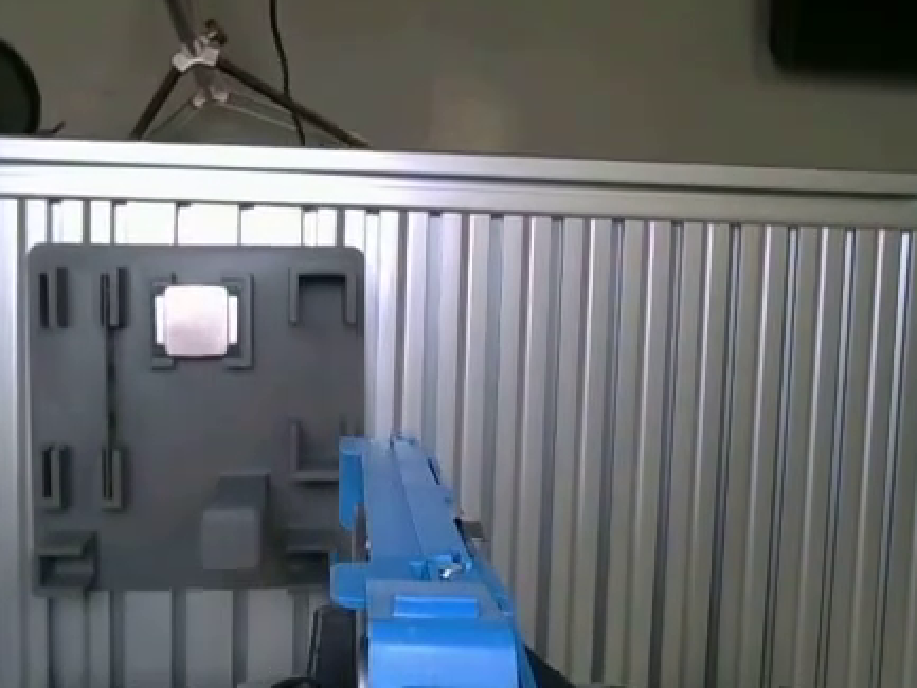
Query: Suppose a toy car drives from the grey moulded holder plate seen at x=193, y=473 straight to the photo's right side. Does it have to cross the middle of the photo? Format: JSON
Result: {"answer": "yes"}
Query: Looking at this photo directly, which side of the picture is the grey moulded holder plate seen at x=193, y=473 on, left or right? Format: JSON
Result: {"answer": "left"}
Query: If a camera held a short fixed distance away must tile images to capture a whole object, which of the grey moulded holder plate seen at x=193, y=473 or the small square silver chip seen at x=195, y=316 would need fewer tiles? Format: JSON
Result: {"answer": "the small square silver chip"}
